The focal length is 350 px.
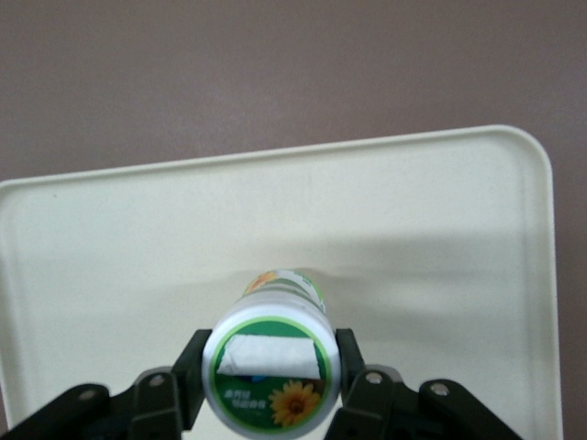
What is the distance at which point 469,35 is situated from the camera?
22.5 centimetres

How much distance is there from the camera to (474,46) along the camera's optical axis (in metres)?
0.225

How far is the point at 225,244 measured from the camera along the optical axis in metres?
0.246

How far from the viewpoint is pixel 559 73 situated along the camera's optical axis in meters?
0.223

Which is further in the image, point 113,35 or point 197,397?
point 113,35

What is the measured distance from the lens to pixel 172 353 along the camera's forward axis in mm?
255

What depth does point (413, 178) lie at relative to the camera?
23.4cm

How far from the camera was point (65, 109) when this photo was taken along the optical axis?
0.807 feet

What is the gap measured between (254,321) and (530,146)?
20.5cm

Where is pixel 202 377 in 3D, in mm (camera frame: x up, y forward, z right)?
(-57, 128, -35)

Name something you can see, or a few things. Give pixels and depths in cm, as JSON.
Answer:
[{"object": "tray", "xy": [440, 237], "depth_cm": 23.5}, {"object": "green gum", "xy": [271, 362], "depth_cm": 12.6}]

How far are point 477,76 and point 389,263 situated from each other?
0.134 m

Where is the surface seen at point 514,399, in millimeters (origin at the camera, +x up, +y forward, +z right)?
(-123, 241, 149)

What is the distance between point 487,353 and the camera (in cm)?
24.0

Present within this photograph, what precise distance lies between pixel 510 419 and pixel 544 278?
0.333 ft

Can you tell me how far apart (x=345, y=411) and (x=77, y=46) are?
28.2 centimetres

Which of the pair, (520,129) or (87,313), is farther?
(87,313)

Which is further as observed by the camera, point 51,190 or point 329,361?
point 51,190
